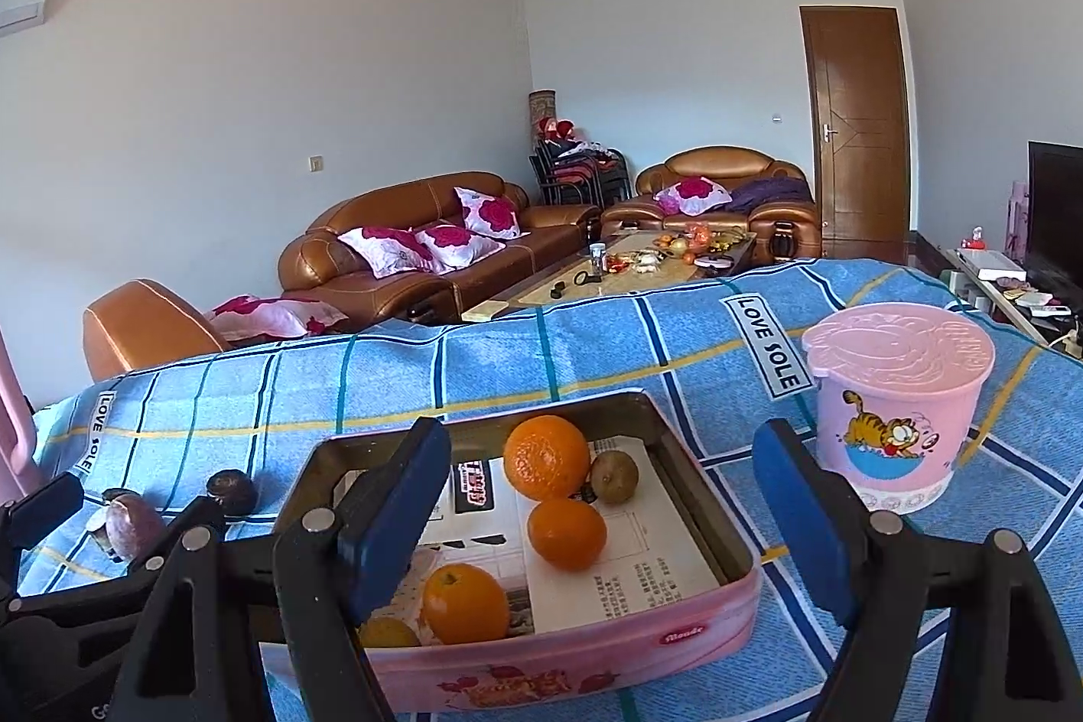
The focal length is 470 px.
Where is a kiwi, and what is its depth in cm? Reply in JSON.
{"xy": [614, 476], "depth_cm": 22.9}
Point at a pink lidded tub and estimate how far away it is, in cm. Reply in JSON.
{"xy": [895, 405], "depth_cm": 16.9}
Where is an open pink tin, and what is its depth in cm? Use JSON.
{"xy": [692, 635], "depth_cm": 12.7}
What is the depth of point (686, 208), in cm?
324.6
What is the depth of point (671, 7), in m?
3.644
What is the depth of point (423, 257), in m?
2.237
